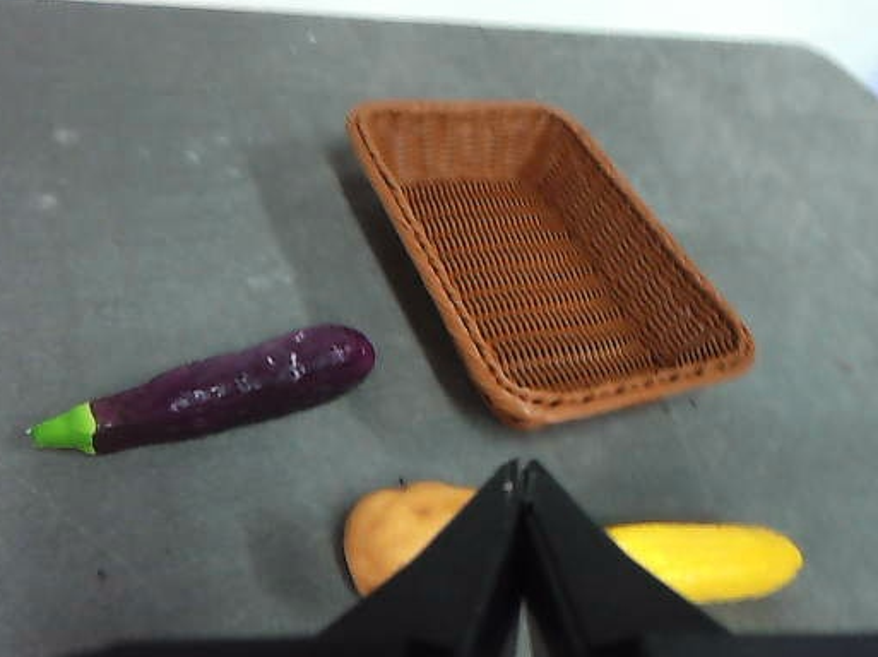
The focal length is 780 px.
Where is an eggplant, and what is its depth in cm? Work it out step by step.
Location: (219, 389)
Opposite edges: (192, 362), (214, 433)
Size in the image = sqrt((214 - 192)^2 + (433 - 362)^2) = 74 px
Actual size ≈ 3.9 cm
Distance = focal length * actual size / size in the image = 780 * 3.9 / 74 = 41.1 cm
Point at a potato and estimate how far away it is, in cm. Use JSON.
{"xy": [403, 531], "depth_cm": 35.0}
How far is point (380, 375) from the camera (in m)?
0.48
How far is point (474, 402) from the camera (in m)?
0.48
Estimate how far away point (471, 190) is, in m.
0.63
